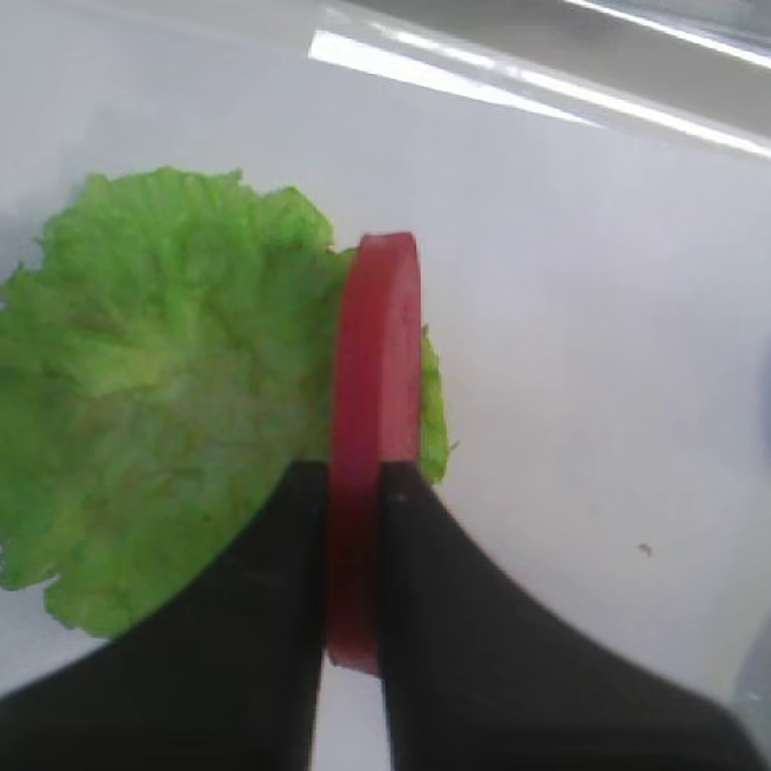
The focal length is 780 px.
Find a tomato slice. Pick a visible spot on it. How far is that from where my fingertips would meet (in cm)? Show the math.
Where the fingertips would meet: at (352, 522), depth ≈ 12.2 cm
Tomato slice: at (375, 402), depth ≈ 11.2 cm
Ahead = object depth - fingertip depth = 11.2 - 12.2 = -1.0 cm
Right of the fingertips ≈ 0.3 cm
Down from the fingertips ≈ -1.9 cm
Distance = √(ahead² + right² + down²) = √((-1.0)² + 0.3² + (-1.9)²) = 2.2 cm
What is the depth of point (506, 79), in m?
0.194
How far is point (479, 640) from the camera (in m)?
0.070
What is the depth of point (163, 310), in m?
0.216
